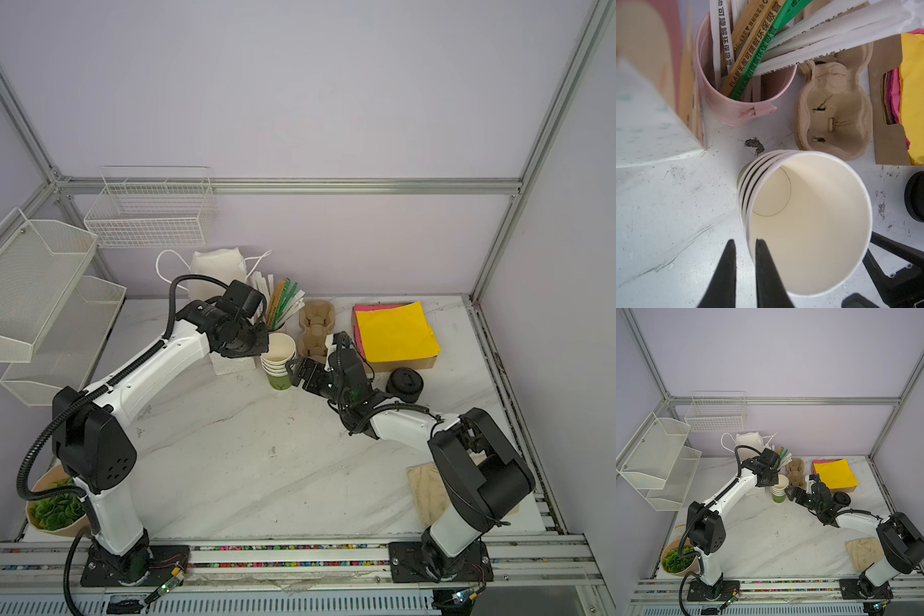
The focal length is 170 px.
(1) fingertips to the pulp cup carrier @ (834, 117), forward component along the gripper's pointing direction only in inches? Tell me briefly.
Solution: Something like 8.1in.
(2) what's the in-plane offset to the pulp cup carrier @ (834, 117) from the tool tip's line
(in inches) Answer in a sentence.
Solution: Slide 5.6in to the right and 0.4in up.
